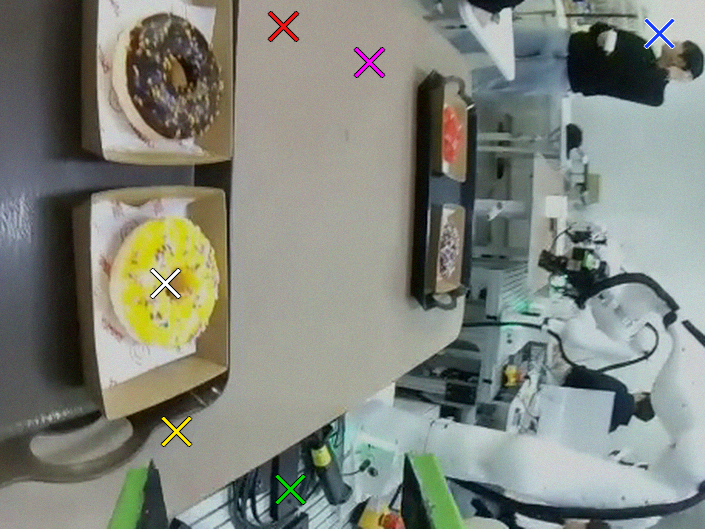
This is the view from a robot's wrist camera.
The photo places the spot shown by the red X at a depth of 528 mm.
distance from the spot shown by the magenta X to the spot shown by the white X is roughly 465 mm
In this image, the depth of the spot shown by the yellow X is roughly 433 mm.
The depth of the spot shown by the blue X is 3830 mm.
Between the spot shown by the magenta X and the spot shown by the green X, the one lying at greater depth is the spot shown by the green X.
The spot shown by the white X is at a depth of 365 mm.
